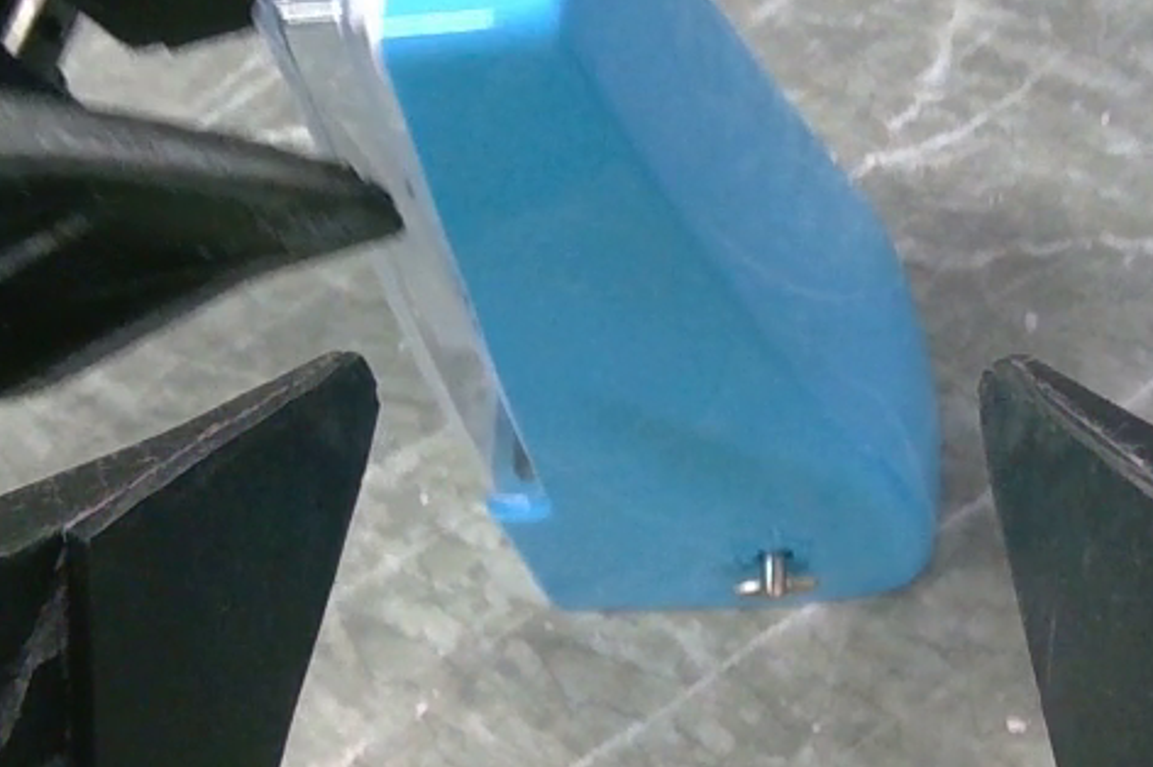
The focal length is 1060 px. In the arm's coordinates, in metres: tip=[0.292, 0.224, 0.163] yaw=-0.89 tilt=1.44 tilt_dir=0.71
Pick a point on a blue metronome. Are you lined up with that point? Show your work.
Blue metronome: at (641, 272)
Where the gripper would land if it went straight down: (803, 606)
Error right in the picture ≈ -0.007 m
Error up in the picture ≈ 0.020 m
Picture right, in the arm's axes = (cos(yaw), sin(yaw)) = (cos(-0.89), sin(-0.89)) = (0.629, -0.777)
Picture up, in the arm's axes = (-sin(yaw), cos(yaw)) = (0.777, 0.629)
Move = error right × picture right + error up × picture up = -0.007 × (0.629, -0.777) + 0.020 × (0.777, 0.629) = (0.011, 0.018) m
New position = tip + move = (0.292, 0.224) + (0.011, 0.018) = (0.303, 0.242) m
Distance to move = √(0.011² + 0.018²) = 0.021 m
Lined up (within 0.02 m)? 0.021 ≥ 0.02, so no
